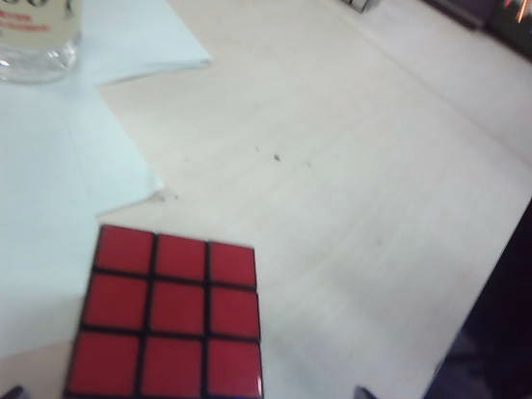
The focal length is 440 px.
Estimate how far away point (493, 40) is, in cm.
57.3
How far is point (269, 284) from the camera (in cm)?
22.8
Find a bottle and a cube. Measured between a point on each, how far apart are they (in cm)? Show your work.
Bottle: pixel (21, 28), depth ≈ 22.7 cm
Cube: pixel (164, 369), depth ≈ 12.7 cm
Offset in the image plane ≈ 16.7 cm
Depth offset = 22.7 - 12.7 = 10.0 cm
Total distance = √(offset in the image plane² + depth offset²) = √(16.7² + 10.0²) = 19.5 cm
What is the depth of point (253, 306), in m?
0.149
